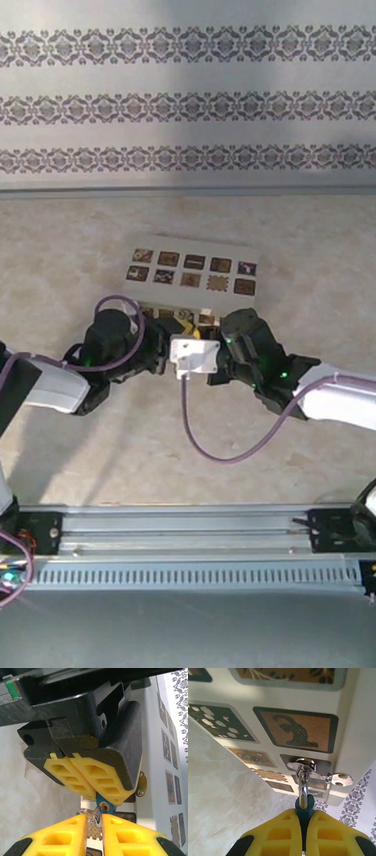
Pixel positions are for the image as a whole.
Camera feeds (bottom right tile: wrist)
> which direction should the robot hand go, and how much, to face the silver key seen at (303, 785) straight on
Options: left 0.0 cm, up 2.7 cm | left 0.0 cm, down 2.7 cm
left 0.0 cm, up 2.7 cm
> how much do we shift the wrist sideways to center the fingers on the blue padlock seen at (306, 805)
right 0.1 cm
